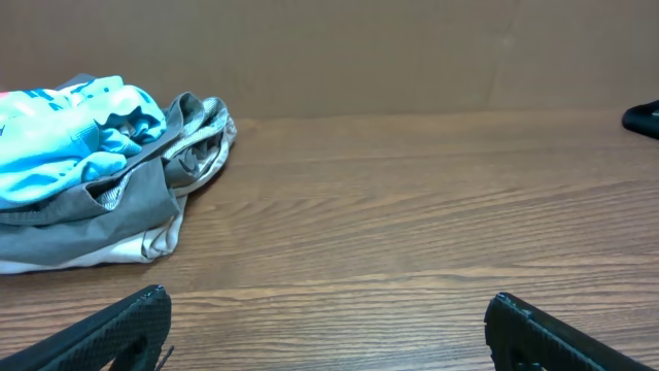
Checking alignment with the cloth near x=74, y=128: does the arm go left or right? Left.
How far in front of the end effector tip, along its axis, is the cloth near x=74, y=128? 205 mm.
